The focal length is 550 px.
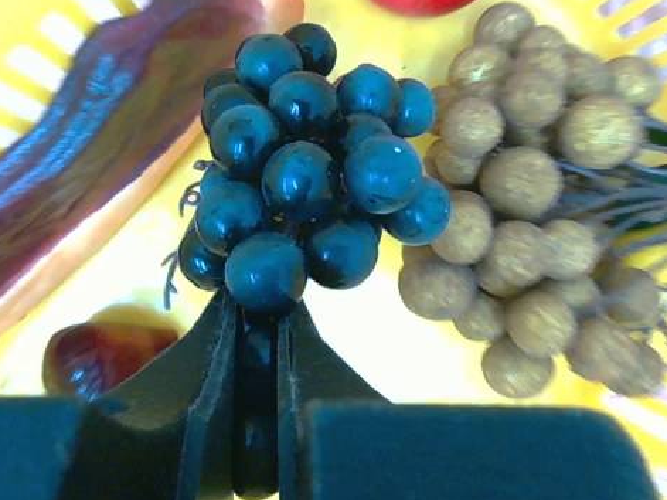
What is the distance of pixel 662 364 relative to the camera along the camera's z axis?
208 millimetres

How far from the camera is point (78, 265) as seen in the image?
0.853ft

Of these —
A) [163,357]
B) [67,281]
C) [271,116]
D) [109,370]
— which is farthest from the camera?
[67,281]

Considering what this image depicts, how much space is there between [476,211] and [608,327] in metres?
0.06

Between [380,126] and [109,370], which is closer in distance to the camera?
[380,126]

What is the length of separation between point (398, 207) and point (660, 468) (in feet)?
0.59

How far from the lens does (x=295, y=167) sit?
113 millimetres

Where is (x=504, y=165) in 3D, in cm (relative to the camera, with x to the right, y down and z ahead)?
(6.1, -3.1, 20.3)

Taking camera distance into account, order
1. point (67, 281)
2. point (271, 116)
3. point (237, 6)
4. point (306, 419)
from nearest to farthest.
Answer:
point (306, 419), point (271, 116), point (237, 6), point (67, 281)

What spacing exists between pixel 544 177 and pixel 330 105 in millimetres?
107

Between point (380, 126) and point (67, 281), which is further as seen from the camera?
point (67, 281)

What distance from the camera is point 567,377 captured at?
0.28 m

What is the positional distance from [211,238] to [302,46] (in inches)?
2.50

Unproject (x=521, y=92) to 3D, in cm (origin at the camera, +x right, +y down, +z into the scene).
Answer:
(6.7, -5.6, 20.0)

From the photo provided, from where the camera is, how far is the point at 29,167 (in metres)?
0.19

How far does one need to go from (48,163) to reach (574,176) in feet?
0.66

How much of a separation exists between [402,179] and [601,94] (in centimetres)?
15.0

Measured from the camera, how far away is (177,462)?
0.05 metres

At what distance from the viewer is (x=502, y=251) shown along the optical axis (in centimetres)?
19.4

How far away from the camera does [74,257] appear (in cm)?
25.3

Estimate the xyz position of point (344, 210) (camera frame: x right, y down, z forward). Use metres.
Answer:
(0.002, -0.009, 0.126)

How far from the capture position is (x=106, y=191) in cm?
23.4
